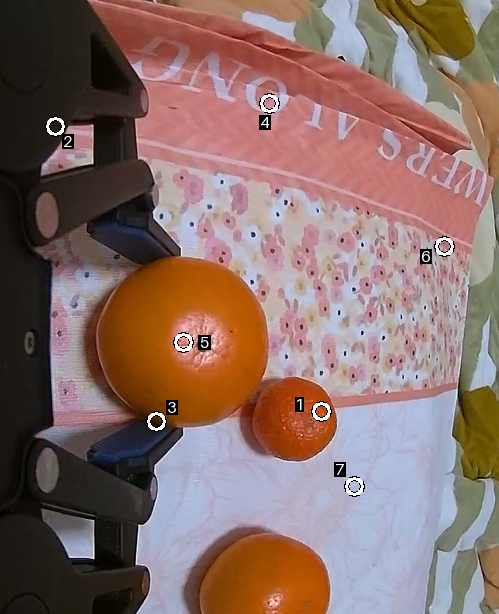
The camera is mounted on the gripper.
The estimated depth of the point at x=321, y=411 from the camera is 17 centimetres.
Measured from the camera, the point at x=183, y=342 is 12 centimetres away.
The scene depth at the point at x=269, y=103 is 21 centimetres.
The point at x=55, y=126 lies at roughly 6 centimetres from the camera.
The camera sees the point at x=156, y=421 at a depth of 13 centimetres.
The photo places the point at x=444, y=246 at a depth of 29 centimetres.
